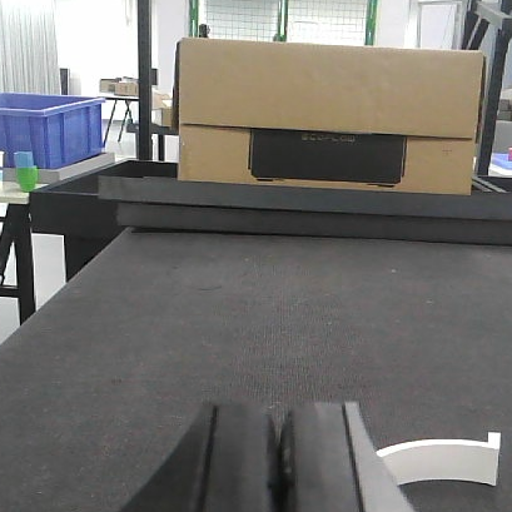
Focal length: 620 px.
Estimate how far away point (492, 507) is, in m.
0.367
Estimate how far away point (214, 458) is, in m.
0.091
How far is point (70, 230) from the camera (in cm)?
132.5
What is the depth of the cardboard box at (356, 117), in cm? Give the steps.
Actual size ≈ 46.0 cm
Opposite edges: (177, 109), (478, 123)
Apparent size = sqrt((478 - 177)^2 + (123 - 109)^2) = 301 px
Distance = focal length * actual size / apparent size = 620 * 46.0 / 301 = 94.8 cm
